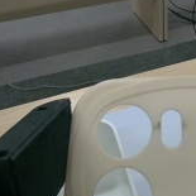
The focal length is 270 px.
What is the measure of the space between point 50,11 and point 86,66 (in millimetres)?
357

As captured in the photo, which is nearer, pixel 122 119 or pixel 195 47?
pixel 122 119

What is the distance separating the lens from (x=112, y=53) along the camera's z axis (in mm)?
1751

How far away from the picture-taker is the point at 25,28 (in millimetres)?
2209

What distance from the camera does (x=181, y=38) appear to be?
69.41 inches

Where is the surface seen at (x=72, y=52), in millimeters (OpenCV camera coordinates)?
(-152, -294, 1841)

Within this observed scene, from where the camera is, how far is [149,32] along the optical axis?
1.902m

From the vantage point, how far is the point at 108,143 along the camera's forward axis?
0.235 metres

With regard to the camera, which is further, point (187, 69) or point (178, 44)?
point (178, 44)

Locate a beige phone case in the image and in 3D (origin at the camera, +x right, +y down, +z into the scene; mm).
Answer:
(192,163), at (30, 21, 83)

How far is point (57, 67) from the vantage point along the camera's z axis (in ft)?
5.661

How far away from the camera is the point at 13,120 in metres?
0.451

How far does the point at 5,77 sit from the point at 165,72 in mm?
1399

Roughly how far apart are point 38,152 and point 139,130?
291mm

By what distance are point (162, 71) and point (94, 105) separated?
41.2cm

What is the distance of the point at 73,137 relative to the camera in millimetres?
93

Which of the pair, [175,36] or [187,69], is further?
[175,36]

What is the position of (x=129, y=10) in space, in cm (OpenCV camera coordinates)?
(25.9, -71.3, 222.2)
